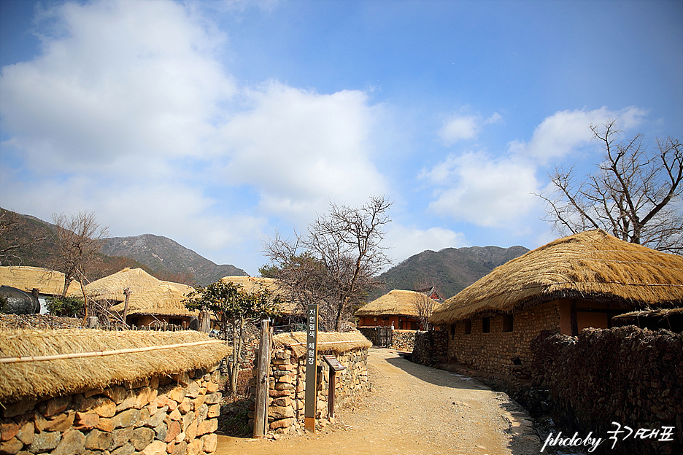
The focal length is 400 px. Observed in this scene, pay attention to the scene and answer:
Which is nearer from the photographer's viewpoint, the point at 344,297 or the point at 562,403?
the point at 562,403

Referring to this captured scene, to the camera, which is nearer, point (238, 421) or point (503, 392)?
point (238, 421)

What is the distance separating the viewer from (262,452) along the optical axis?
6094mm

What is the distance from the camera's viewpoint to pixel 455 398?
11.2 m

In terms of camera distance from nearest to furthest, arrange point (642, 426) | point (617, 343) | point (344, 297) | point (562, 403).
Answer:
point (642, 426), point (617, 343), point (562, 403), point (344, 297)

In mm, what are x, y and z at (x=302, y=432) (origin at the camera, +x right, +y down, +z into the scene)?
(-703, 3697, 7203)

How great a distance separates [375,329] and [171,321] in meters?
13.2

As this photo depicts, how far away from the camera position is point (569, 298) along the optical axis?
11.6 meters

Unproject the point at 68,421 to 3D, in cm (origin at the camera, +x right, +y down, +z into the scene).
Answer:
(-205, 145, 300)

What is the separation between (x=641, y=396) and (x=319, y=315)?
925 centimetres

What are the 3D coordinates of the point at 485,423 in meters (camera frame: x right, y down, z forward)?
(3.20, 4.34, 8.88)

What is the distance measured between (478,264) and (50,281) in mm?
69523

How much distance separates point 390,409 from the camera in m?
9.86

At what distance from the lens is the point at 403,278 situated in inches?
2709

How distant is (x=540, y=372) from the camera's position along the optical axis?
36.5 feet

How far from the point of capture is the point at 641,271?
1277cm

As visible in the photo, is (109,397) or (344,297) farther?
(344,297)

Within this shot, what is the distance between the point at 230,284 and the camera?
1005cm

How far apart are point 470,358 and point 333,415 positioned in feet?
33.2

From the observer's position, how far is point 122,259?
49.2 meters

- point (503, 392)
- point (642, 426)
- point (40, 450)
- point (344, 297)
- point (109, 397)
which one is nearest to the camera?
point (40, 450)

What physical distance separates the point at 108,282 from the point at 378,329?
18370mm

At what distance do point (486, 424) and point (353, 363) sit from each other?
3.39 m
